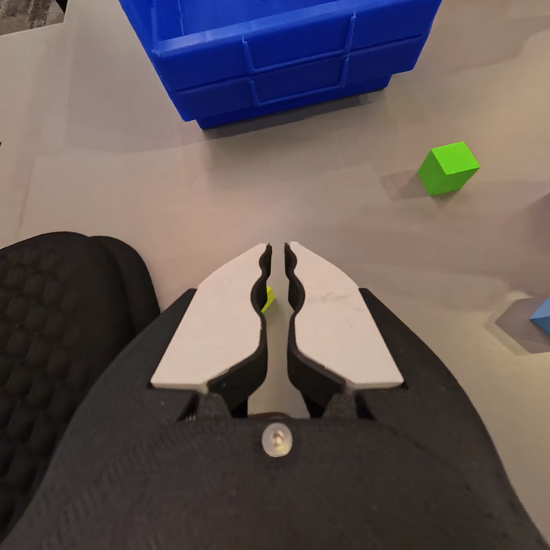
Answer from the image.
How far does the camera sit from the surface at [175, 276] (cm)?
The camera sees the surface at [175, 276] at a depth of 19.5 centimetres.
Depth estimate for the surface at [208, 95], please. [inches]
The range from the camera to the surface at [208, 95] is 7.6 inches.
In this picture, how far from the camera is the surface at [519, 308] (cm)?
The camera is separated from the surface at [519, 308] by 16.4 centimetres.
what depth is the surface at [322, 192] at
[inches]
The range from the camera to the surface at [322, 192] is 8.1 inches.
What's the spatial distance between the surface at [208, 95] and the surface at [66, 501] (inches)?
The segment joining the surface at [208, 95] and the surface at [66, 501] has a length of 9.2 inches.
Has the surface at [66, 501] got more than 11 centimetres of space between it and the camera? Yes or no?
no
